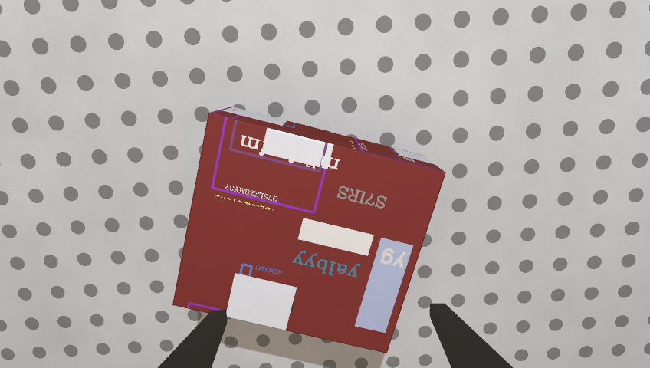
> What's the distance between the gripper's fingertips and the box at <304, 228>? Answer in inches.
2.2 inches
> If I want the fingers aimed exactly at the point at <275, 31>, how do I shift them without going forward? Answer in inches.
Left 1.1 inches, up 4.2 inches
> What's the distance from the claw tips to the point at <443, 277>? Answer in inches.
5.2 inches
